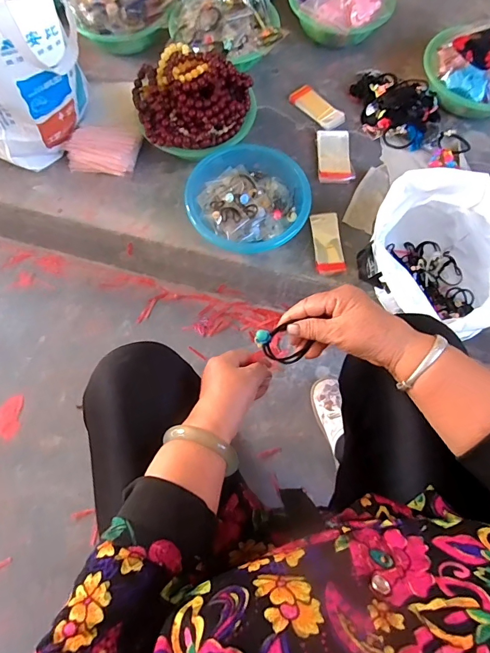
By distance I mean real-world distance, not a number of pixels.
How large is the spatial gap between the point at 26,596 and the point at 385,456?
2.383 ft

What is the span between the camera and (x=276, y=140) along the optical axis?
855 mm

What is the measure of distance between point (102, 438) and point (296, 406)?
517mm

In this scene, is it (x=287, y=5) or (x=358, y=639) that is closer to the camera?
(x=358, y=639)

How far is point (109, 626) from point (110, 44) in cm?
106.4

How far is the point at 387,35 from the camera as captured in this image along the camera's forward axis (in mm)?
981

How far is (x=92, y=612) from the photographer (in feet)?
0.906

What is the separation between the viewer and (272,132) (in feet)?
2.825

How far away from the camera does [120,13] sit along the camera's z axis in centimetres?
85.9

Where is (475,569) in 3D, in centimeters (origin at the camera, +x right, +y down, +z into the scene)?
(13.9, 14.6, 23.9)

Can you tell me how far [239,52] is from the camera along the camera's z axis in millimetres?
860

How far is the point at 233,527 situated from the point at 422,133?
0.844 m

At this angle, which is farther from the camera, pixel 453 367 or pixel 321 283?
pixel 321 283

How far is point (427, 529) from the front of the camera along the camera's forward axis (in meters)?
0.285

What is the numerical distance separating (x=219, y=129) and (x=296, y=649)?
0.794 metres

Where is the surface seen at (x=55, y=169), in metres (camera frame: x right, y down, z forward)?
(-0.397, -0.330, 0.831)

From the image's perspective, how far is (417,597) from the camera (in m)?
0.231

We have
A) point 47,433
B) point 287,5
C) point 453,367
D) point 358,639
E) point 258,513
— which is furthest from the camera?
point 287,5

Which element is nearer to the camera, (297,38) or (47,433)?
(47,433)

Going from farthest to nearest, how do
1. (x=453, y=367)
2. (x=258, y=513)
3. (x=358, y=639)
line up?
(x=258, y=513) > (x=453, y=367) > (x=358, y=639)

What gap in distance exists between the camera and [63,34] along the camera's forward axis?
2.188ft

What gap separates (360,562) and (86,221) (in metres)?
0.759

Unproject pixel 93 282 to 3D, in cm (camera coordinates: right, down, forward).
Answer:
(-36.0, -10.6, 94.0)
